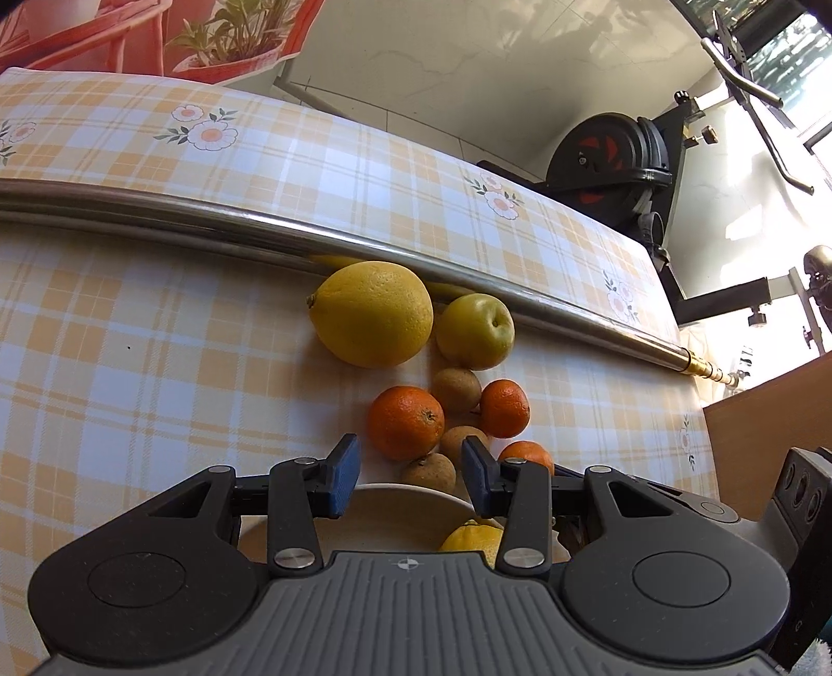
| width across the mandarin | 1.5 in |
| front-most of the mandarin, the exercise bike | the mandarin |
